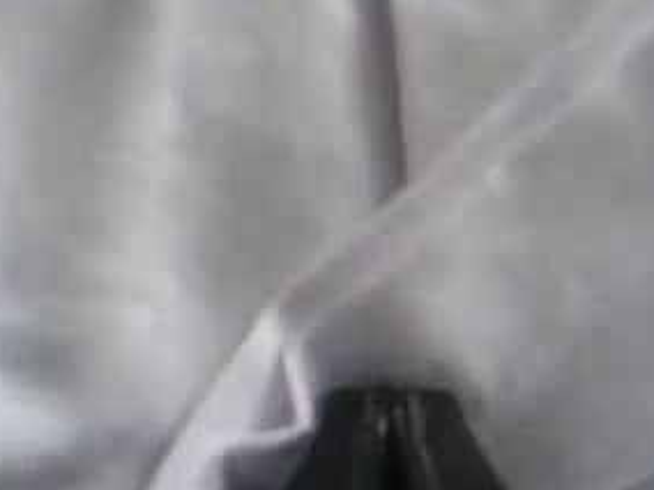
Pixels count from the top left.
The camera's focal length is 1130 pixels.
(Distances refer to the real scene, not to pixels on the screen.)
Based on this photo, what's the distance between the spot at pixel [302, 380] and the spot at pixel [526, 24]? About 4.5 cm.
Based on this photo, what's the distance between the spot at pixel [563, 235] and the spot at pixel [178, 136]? About 4.3 cm.
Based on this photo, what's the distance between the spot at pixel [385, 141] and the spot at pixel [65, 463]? About 4.7 cm.
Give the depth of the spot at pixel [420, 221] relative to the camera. About 12.0 cm.
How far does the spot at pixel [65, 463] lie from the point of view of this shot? About 11.9 cm.
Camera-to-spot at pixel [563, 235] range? About 12.2 cm.
